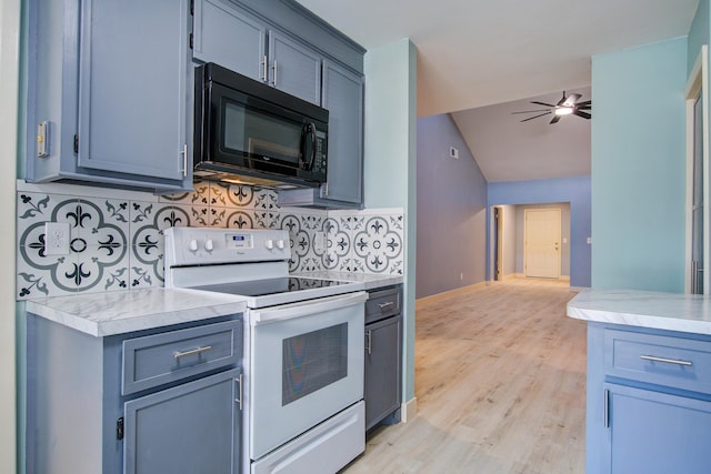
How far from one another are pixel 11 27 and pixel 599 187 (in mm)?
3027

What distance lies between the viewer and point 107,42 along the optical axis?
4.39ft

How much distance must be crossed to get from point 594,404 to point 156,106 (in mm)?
1885

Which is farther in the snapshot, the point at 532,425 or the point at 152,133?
the point at 532,425

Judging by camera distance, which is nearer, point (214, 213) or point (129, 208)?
point (129, 208)

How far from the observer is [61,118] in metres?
1.25

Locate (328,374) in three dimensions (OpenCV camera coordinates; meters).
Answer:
(-0.12, 0.62, 1.75)

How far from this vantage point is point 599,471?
4.28 feet

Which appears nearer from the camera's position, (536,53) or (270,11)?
(270,11)

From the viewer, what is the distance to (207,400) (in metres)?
1.31

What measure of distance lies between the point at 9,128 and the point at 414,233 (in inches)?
79.2

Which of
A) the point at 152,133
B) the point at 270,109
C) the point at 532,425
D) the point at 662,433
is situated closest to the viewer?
the point at 662,433

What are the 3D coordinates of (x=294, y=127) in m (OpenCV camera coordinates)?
(-0.31, -0.56, 1.99)

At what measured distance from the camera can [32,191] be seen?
1409 mm

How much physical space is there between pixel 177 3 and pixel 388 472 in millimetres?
2230

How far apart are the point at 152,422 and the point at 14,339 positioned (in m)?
0.64

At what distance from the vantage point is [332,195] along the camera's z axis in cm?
230

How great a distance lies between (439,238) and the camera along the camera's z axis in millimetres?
7000

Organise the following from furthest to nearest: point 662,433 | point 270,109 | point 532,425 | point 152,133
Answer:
point 532,425
point 270,109
point 152,133
point 662,433

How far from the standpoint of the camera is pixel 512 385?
9.88ft

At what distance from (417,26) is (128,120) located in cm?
165

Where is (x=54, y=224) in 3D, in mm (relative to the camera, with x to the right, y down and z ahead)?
(-1114, -45, 1454)

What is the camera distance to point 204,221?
1.95 m
